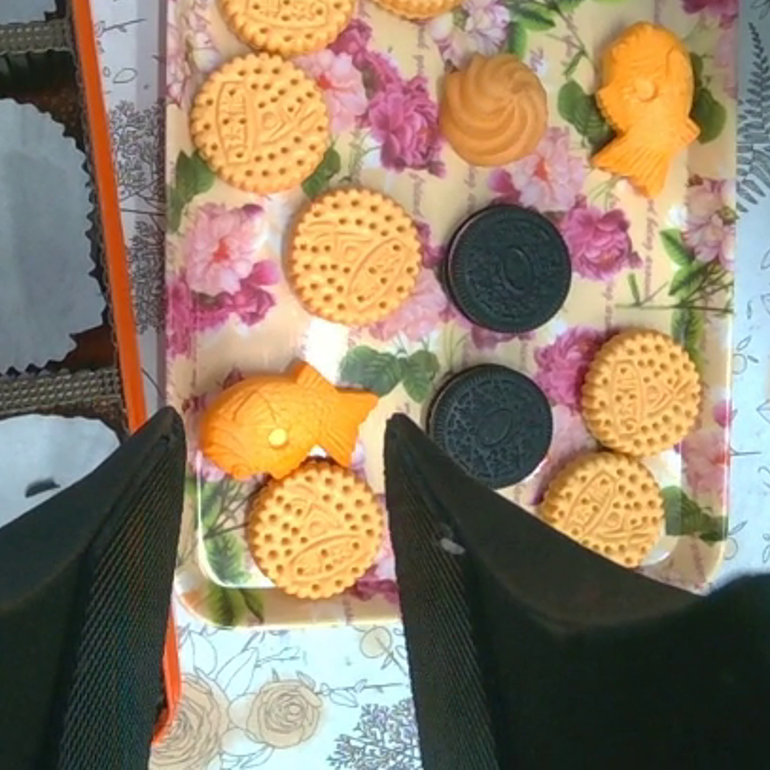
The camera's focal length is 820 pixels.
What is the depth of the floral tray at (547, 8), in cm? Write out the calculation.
True size ≈ 21.4 cm
Opposite edges: (167, 217), (732, 225)
Size in the image = √((732 - 167)² + (225 - 217)²) = 565 px
Distance from the camera = focal length · true size / size in the image = 820 · 21.4 / 565 = 31.1 cm
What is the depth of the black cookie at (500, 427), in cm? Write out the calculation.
True size ≈ 4.6 cm
Opposite edges: (451, 380), (539, 463)
Size in the image = √((539 - 451)² + (463 - 380)²) = 121 px
Distance from the camera = focal length · true size / size in the image = 820 · 4.6 / 121 = 31.2 cm
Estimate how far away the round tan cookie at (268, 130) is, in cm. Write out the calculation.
True size ≈ 4.7 cm
Opposite edges: (212, 74), (311, 173)
Size in the image = √((311 - 212)² + (173 - 74)²) = 140 px
Distance from the camera = focal length · true size / size in the image = 820 · 4.7 / 140 = 27.5 cm
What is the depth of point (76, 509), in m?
0.098
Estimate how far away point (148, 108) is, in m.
0.286
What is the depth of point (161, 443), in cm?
12.8
